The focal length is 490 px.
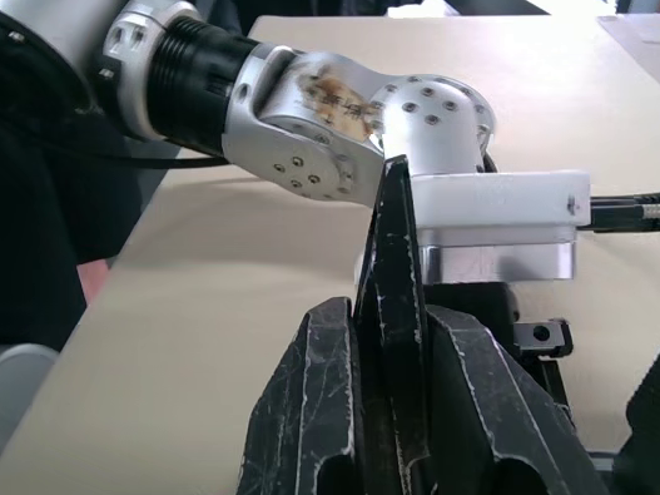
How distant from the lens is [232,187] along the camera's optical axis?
31.3 centimetres

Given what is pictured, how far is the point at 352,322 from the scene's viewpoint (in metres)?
0.083

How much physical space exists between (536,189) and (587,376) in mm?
104

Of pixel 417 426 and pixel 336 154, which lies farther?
pixel 336 154

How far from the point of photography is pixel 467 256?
0.128 metres

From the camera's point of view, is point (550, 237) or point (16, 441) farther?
point (16, 441)

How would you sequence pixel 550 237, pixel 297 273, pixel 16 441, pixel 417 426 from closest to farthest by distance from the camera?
pixel 417 426, pixel 550 237, pixel 16 441, pixel 297 273

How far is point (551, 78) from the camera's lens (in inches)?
16.53

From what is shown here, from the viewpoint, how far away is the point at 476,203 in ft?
0.410

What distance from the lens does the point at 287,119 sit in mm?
213

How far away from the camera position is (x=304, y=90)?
215 millimetres

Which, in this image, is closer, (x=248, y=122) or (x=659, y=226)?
(x=659, y=226)

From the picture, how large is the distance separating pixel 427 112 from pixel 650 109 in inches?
10.66

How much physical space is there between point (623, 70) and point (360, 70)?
1.099 ft

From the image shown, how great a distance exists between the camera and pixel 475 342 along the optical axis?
0.241 feet

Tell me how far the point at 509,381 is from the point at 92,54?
0.230 metres

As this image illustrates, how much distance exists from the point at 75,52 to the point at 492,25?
45.5 cm

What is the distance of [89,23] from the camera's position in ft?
0.718

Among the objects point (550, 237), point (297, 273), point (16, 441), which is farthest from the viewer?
point (297, 273)

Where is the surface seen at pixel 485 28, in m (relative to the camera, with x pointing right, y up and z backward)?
(0.169, 0.238, -0.523)

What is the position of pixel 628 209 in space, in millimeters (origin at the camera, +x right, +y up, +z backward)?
(81, 10, -127)

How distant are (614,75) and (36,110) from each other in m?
0.440

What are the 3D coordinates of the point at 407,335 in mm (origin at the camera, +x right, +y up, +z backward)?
(13, -14, -78)
